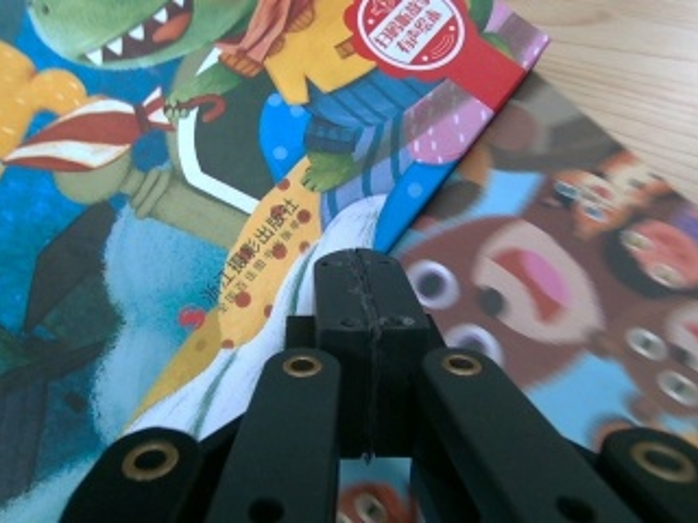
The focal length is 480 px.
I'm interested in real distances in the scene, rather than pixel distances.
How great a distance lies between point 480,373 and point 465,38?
0.361 ft

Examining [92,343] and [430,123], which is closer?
[92,343]

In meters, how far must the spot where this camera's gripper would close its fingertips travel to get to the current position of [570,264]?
0.052

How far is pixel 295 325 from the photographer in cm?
8.5

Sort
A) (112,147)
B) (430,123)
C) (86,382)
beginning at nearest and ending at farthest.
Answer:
1. (86,382)
2. (112,147)
3. (430,123)

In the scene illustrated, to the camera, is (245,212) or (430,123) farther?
(430,123)

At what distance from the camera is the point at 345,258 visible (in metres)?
0.096

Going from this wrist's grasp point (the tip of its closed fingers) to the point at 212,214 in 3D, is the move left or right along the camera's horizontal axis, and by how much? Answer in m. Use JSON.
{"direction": "left", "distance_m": 0.031}

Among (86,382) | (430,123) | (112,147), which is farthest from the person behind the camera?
(430,123)

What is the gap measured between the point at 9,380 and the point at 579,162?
14.2 centimetres

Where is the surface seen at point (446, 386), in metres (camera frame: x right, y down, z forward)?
(0.013, 0.017, 0.066)

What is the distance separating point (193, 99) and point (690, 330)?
0.411ft

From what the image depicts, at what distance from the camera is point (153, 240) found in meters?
0.102

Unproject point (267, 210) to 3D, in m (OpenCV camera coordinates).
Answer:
(-0.019, -0.012, 0.107)

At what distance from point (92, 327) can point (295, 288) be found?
4.3 cm

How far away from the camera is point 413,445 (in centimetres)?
7.7

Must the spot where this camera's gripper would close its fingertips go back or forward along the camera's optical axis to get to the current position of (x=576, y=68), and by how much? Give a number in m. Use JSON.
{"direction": "forward", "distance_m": 0.057}

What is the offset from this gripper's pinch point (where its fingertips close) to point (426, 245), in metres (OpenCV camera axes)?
(0.019, -0.011, 0.008)

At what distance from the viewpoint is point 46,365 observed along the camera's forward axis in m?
0.091

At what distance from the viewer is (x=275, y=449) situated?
0.171 feet

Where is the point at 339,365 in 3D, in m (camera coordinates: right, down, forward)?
(-0.002, 0.015, 0.069)

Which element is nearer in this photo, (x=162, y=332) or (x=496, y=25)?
(x=162, y=332)

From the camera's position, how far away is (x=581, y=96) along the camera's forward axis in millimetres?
164

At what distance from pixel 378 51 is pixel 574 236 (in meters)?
0.069

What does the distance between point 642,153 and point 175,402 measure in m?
0.149

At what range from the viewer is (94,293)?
96 millimetres

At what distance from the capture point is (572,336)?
0.107 m
